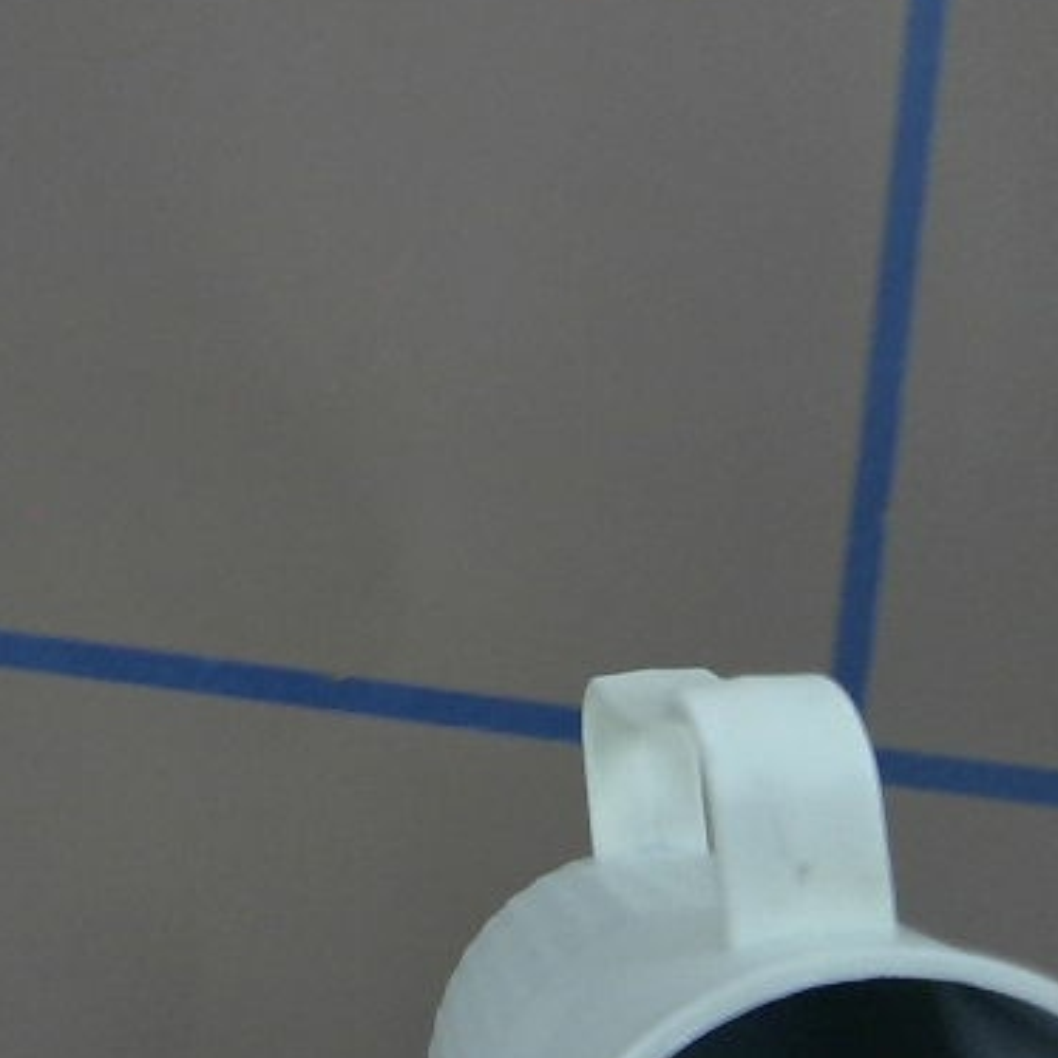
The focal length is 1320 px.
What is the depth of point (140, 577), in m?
0.34
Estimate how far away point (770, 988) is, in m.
0.13
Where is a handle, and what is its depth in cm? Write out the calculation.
Location: (747, 772)
Opposite edges: (724, 680), (749, 943)
Apparent size = √((749 − 724)² + (943 − 680)²) = 264 px
True size ≈ 2.8 cm
Distance from the camera = focal length × true size ÷ apparent size = 1320 × 2.8 ÷ 264 = 14.0 cm
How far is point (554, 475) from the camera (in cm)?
33.2
